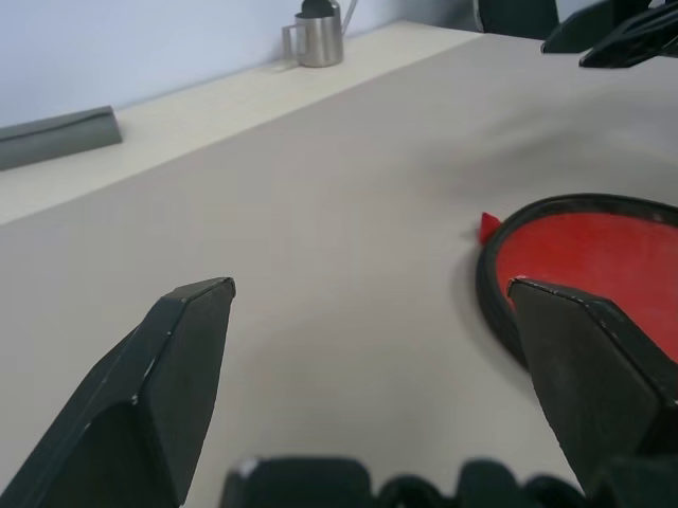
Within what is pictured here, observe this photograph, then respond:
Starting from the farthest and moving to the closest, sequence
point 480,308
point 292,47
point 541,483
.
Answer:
point 292,47
point 480,308
point 541,483

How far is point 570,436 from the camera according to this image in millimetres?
77

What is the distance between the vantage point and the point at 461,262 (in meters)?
0.266

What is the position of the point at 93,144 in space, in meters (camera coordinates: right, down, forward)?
(-0.306, -0.142, 0.514)

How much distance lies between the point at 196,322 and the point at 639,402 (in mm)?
74

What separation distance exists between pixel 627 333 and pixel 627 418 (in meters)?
0.013

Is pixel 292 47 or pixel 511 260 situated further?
pixel 292 47

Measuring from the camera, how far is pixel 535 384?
0.091 m

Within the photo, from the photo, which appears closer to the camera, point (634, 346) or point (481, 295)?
point (634, 346)

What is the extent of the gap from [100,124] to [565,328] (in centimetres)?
58.5

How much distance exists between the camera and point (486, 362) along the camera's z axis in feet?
0.680

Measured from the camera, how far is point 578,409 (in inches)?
2.95

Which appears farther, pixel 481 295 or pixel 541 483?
pixel 481 295

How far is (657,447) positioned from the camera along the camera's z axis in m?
0.061

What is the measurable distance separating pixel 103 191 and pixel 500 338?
0.380 metres

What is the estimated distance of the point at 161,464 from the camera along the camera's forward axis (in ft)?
0.208

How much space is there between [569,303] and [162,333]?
73 millimetres

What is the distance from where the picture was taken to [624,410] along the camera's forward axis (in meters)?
0.064

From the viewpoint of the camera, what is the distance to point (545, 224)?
0.920ft

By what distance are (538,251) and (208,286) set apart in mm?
231

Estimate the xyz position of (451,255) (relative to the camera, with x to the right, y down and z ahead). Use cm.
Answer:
(7.3, -0.2, 27.2)

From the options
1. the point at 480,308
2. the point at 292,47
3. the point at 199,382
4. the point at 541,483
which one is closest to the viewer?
the point at 541,483

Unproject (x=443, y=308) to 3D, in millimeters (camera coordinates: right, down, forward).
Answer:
(58, 29, 237)
